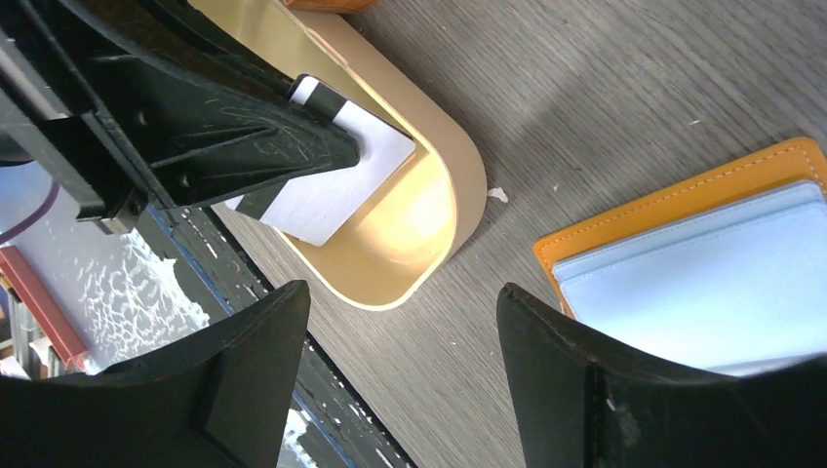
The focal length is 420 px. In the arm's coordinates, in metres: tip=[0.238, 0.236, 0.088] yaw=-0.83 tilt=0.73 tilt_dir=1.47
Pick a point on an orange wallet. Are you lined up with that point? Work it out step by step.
Orange wallet: at (788, 163)
Going straight down, the gripper lands at: (455, 249)
Gap right in the image ~ 0.108 m
Gap up in the image ~ 0.044 m
Image right, in the arm's axes = (cos(yaw), sin(yaw)) = (cos(-0.83), sin(-0.83)) = (0.675, -0.738)
Image up, in the arm's axes = (-sin(yaw), cos(yaw)) = (0.738, 0.675)
Move = gap right * image right + gap up * image up = 0.108 * (0.675, -0.738) + 0.044 * (0.738, 0.675) = (0.105, -0.050) m
New position = tip + move = (0.238, 0.236) + (0.105, -0.050) = (0.343, 0.186) m
Distance to move = sqrt(0.105**2 + (-0.050)**2) = 0.116 m
Lined up (within 0.02 m)? 0.116 >= 0.02, so no
